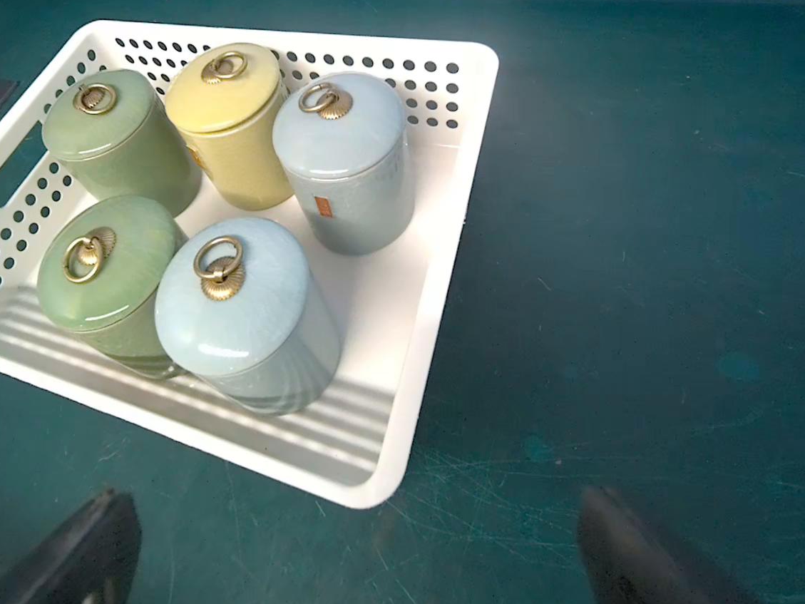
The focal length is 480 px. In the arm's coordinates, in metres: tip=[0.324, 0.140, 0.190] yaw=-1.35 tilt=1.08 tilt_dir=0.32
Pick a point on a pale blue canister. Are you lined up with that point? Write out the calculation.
Pale blue canister: pixel (242, 311)
Where the gripper would land, going straight down: (409, 583)
Error right in the picture: about -0.067 m
Error up in the picture: about 0.096 m
Picture right, in the arm's axes = (cos(yaw), sin(yaw)) = (cos(-1.35), sin(-1.35)) = (0.219, -0.976)
Picture up, in the arm's axes = (-sin(yaw), cos(yaw)) = (0.976, 0.219)
Move = error right * picture right + error up * picture up = -0.067 * (0.219, -0.976) + 0.096 * (0.976, 0.219) = (0.079, 0.086) m
New position = tip + move = (0.324, 0.140) + (0.079, 0.086) = (0.403, 0.226) m
Length of the move = sqrt(0.079^2 + 0.086^2) = 0.117 m
Lined up (within 0.02 m)? 0.117 >= 0.02, so no
